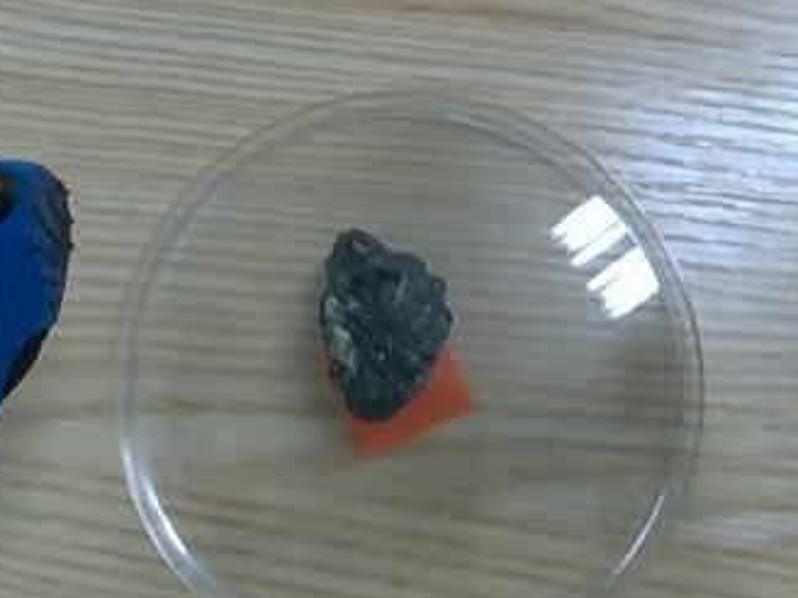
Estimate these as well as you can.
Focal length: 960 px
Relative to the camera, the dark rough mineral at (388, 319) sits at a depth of 15.1 centimetres.
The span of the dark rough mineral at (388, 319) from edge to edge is 2.0 centimetres.
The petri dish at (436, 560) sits 15.6 centimetres from the camera.
